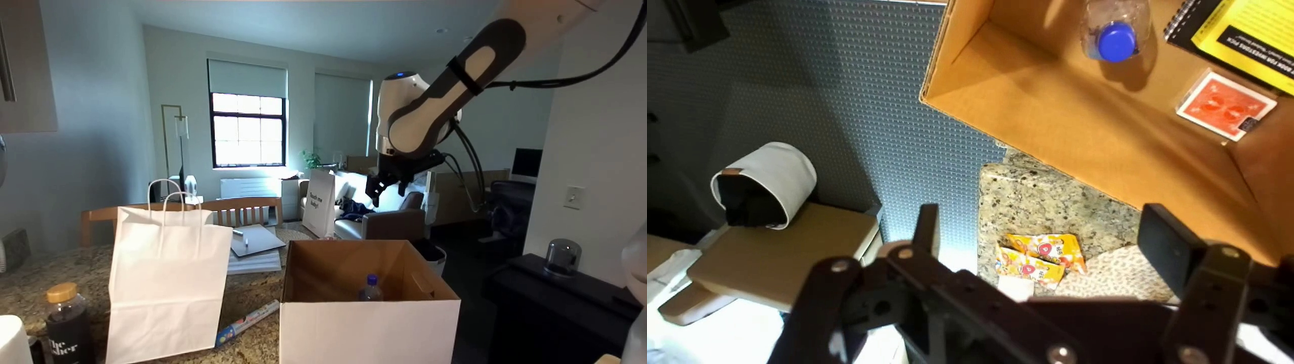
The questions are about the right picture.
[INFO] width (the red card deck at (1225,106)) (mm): 67
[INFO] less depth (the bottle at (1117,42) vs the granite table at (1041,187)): bottle
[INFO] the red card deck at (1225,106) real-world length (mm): 94
